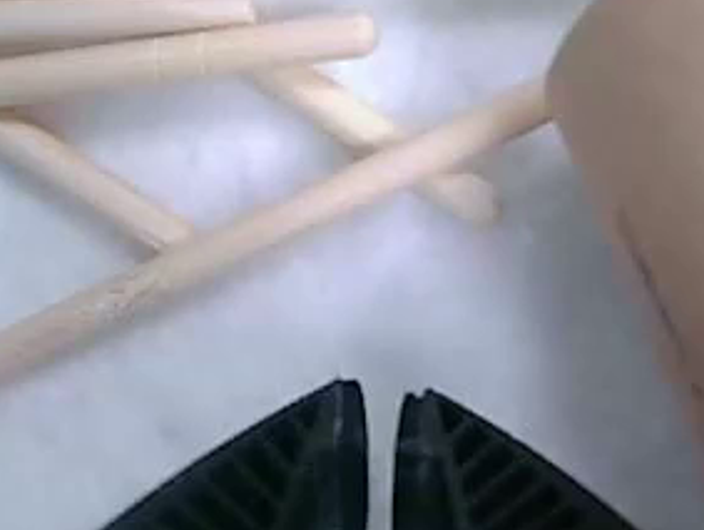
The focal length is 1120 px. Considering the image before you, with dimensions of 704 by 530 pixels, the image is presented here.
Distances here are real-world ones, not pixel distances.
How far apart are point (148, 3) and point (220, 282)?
38mm

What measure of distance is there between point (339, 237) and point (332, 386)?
0.086ft

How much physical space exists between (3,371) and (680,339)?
89 millimetres

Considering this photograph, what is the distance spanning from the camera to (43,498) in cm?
15.3

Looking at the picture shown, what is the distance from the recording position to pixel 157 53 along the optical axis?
0.496 ft

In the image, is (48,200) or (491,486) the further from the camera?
(48,200)

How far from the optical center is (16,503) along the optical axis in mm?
154

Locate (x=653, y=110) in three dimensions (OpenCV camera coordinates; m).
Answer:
(0.028, -0.014, 0.103)

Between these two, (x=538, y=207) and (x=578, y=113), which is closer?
(x=578, y=113)

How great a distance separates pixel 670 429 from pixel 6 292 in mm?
89

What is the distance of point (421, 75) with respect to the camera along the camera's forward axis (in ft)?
0.483

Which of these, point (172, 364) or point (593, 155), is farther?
point (172, 364)

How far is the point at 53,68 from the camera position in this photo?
15.3 centimetres

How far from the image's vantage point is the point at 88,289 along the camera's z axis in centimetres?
15.3

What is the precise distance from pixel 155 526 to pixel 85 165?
0.060 m

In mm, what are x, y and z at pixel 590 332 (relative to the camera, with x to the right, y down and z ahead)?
(31, 9, 146)

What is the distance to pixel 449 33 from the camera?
15.0cm

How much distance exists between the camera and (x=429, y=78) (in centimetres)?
14.7

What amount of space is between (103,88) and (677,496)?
0.093m

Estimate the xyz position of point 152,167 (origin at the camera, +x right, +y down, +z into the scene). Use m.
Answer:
(-0.026, -0.013, 0.151)

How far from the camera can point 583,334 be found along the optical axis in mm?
146
